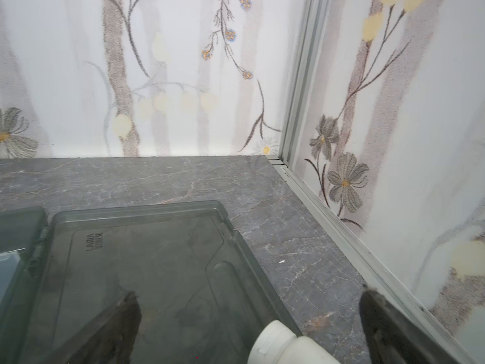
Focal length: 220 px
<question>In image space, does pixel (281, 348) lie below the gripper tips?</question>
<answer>Yes.</answer>
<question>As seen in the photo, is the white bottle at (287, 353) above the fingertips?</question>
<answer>No.</answer>
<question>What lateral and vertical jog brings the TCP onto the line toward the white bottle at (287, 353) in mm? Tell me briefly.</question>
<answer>Roughly 28 millimeters to the right and 80 millimeters down.</answer>
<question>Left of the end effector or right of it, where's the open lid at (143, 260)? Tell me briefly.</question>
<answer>Confirmed: left.</answer>
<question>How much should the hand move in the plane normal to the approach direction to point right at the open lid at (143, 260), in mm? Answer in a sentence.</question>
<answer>To line the gripper up with the open lid at (143, 260) in its own frame, it should move 116 millimeters to the left and 102 millimeters down.</answer>
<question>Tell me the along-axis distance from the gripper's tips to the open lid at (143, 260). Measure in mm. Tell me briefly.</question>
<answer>Something like 123 millimeters.</answer>
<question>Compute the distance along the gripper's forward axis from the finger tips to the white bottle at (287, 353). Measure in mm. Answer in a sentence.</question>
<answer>It's 24 millimeters.</answer>
